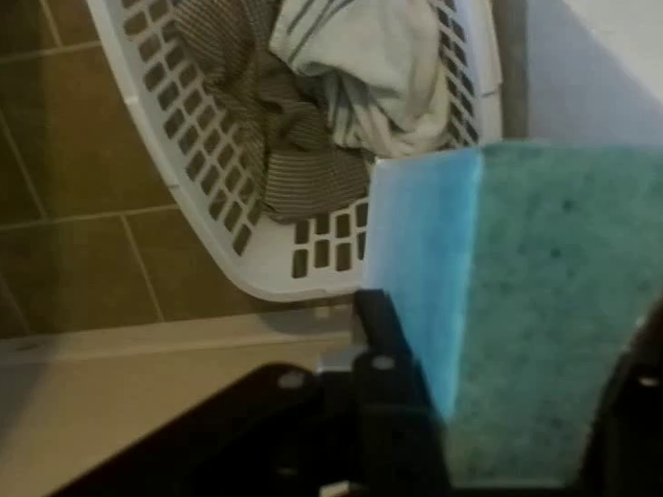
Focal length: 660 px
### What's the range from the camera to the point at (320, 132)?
1.069 meters.

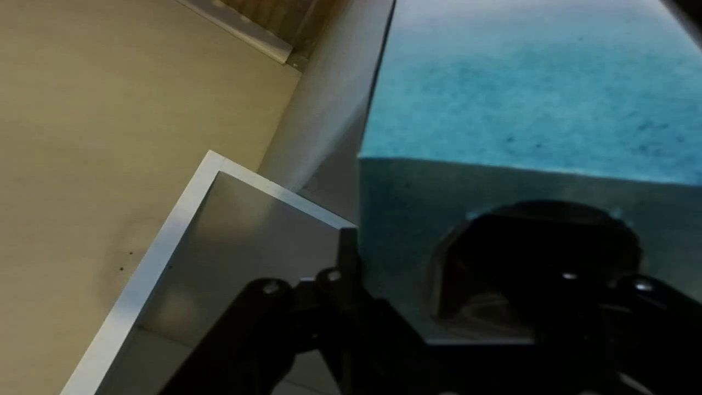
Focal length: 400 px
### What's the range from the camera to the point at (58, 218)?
0.572 meters.

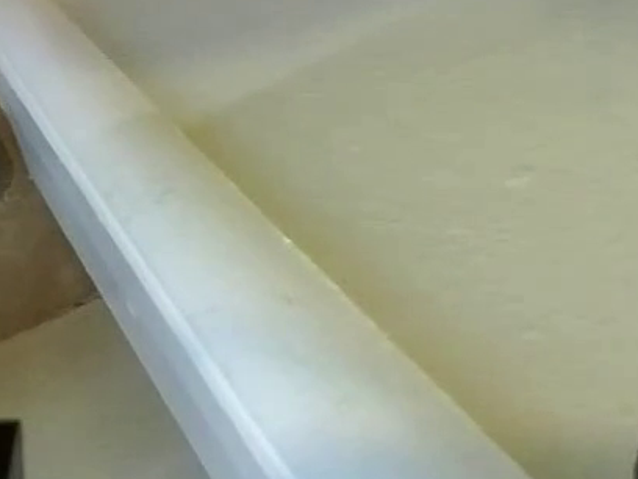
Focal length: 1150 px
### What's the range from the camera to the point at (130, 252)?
0.406 meters.

